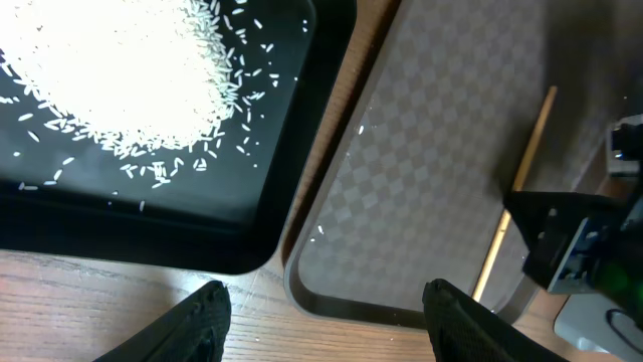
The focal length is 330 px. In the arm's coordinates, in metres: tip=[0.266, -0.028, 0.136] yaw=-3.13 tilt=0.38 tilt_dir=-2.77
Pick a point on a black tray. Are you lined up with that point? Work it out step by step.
Black tray: at (206, 227)
Spot straight below the gripper: (249, 166)
Error right in the picture ≈ -0.032 m
Error up in the picture ≈ -0.043 m
Picture right, in the arm's axes = (cos(yaw), sin(yaw)) = (cos(-3.13), sin(-3.13)) = (-1.000, -0.012)
Picture up, in the arm's axes = (-sin(yaw), cos(yaw)) = (0.012, -1.000)
Move = error right × picture right + error up × picture up = -0.032 × (-1.000, -0.012) + (-0.043) × (0.012, -1.000) = (0.031, 0.043) m
Goal = tip + move = (0.266, -0.028) + (0.031, 0.043) = (0.297, 0.015) m
Distance to move = √(0.031² + 0.043²) = 0.053 m
Lined up (within 0.02 m)? 0.053 ≥ 0.02, so no
